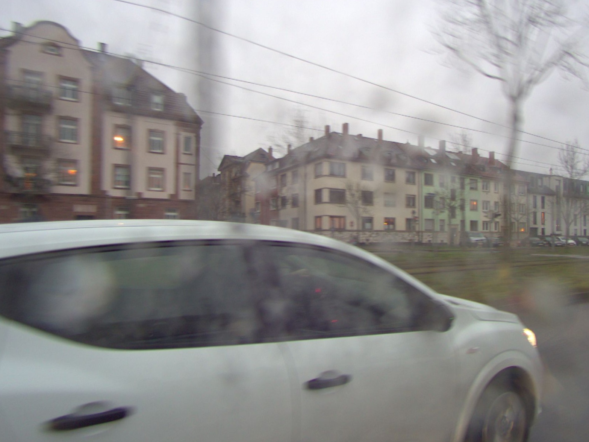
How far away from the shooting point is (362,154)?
47.2m

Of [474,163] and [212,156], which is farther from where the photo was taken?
[474,163]

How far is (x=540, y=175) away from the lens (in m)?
69.0

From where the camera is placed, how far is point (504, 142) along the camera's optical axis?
863cm

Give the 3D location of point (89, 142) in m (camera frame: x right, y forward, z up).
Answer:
(-17.47, 32.53, 6.42)

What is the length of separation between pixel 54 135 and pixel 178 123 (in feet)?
107

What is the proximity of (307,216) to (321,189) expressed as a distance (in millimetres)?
4734

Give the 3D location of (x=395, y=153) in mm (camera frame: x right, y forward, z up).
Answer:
(14303, 51470, 9088)

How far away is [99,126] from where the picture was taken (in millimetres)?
32906

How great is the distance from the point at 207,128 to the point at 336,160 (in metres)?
41.1

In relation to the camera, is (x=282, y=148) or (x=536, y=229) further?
(x=536, y=229)

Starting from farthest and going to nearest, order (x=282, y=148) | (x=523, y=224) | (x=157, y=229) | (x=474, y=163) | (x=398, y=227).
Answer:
(x=523, y=224) > (x=398, y=227) > (x=474, y=163) > (x=282, y=148) > (x=157, y=229)

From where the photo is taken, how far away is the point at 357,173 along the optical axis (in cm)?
4628

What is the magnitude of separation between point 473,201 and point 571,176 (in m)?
27.3

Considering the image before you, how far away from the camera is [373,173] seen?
47604 mm

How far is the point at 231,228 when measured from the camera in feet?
5.49

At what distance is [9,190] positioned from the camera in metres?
29.4

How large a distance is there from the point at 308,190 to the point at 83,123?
981 inches

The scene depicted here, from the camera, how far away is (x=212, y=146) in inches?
190

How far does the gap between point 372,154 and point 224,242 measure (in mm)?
48177

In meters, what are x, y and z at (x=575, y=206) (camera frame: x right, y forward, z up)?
(56.27, 71.52, 2.82)

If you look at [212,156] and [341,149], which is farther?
[341,149]

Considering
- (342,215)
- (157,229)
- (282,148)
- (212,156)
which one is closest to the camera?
(157,229)
